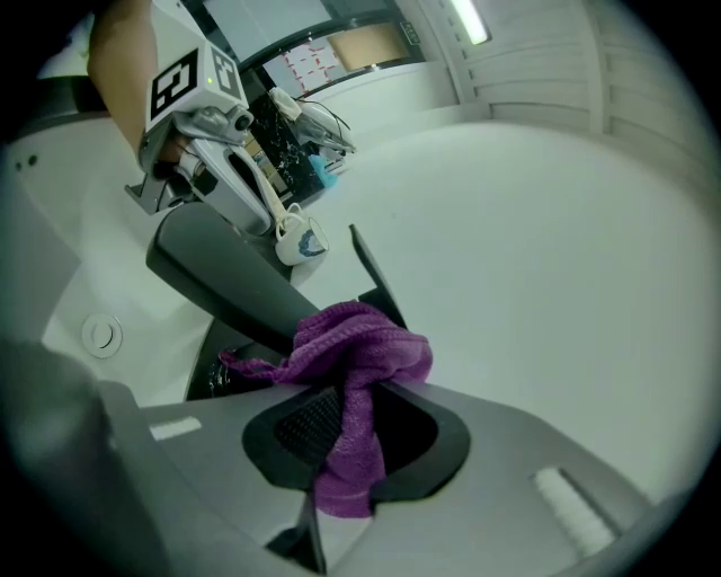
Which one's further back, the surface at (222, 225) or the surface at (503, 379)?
surface at (503, 379)
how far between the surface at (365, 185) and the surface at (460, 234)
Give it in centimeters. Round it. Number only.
48
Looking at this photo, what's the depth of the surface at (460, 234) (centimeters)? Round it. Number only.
23
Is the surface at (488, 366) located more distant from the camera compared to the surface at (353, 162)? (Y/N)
N
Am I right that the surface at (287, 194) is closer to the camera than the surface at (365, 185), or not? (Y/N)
N
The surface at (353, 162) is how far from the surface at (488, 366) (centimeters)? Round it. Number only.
136
